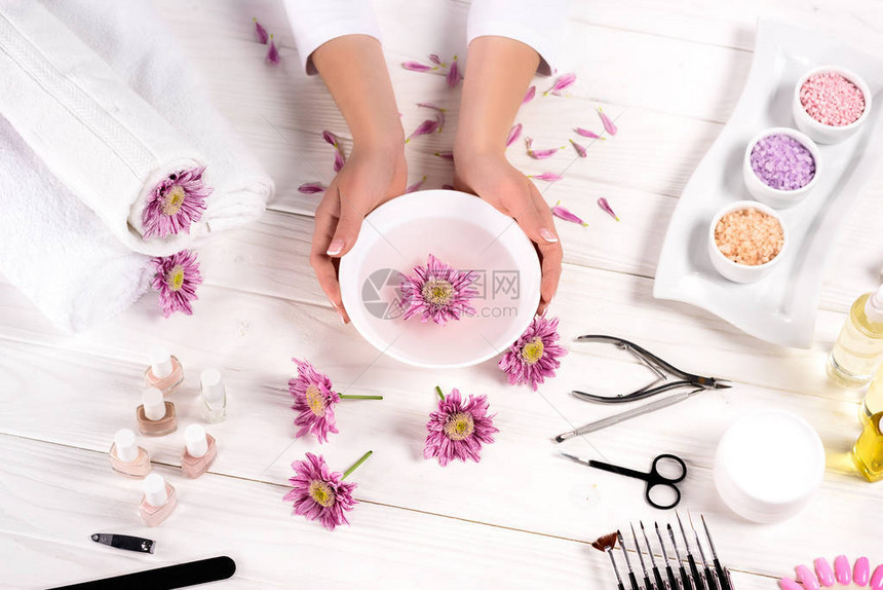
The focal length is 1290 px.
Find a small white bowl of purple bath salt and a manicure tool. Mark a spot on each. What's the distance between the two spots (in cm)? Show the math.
Small white bowl of purple bath salt: pixel (780, 167), depth ≈ 101.2 cm
Manicure tool: pixel (646, 477), depth ≈ 95.0 cm
Difference in the image plane ≈ 26.2 cm
Depth difference = 101.2 - 95.0 = 6.2 cm
Straight-line distance = sqrt(difference in the image plane^2 + depth difference^2) = sqrt(26.2^2 + 6.2^2) = 26.9 cm
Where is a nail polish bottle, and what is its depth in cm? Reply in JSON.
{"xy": [157, 501], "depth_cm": 91.0}
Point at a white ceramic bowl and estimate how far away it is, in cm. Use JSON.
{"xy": [455, 248], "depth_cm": 98.1}
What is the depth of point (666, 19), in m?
1.111
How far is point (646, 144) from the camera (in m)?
1.060
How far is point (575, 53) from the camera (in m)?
1.095
